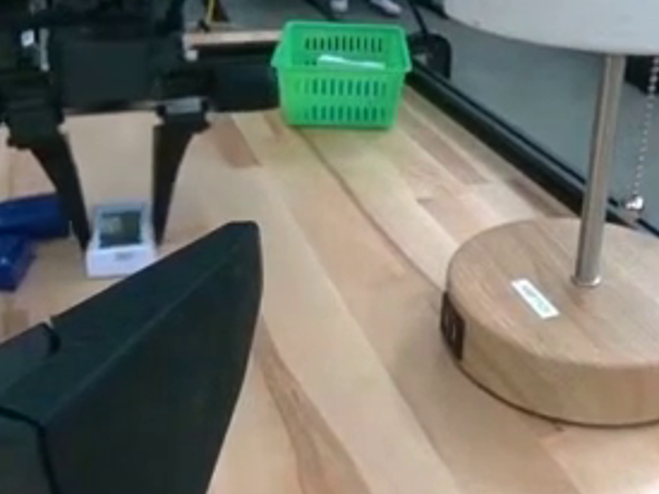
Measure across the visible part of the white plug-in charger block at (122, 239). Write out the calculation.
Real size ≈ 3.4 cm
Endpoints: (92, 239), (154, 239)
Size in pixels = 154 - 92 = 62 px
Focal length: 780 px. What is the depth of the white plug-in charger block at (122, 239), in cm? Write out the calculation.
Depth = focal length · real size / size in pixels = 780 · 3.4 / 62 = 42.8 cm
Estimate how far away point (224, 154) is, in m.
0.591
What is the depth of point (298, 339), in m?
0.388
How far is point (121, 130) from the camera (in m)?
0.622
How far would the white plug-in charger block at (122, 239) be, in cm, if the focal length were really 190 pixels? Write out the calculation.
Depth = focal length · real size / size in pixels = 190 · 3.4 / 62 = 10.4 cm
